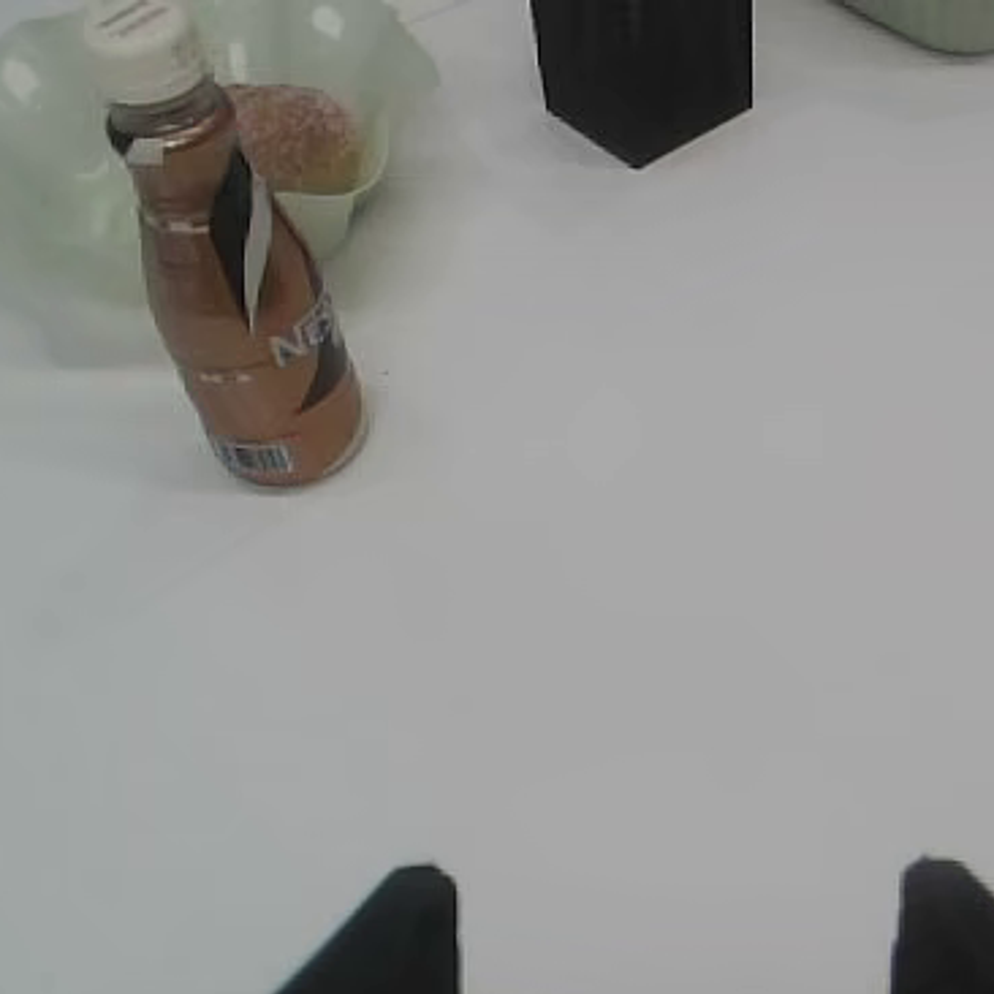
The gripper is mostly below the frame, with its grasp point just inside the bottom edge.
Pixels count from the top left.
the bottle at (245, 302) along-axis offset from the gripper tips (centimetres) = 33.0
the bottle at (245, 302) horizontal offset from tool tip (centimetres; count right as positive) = -13.3
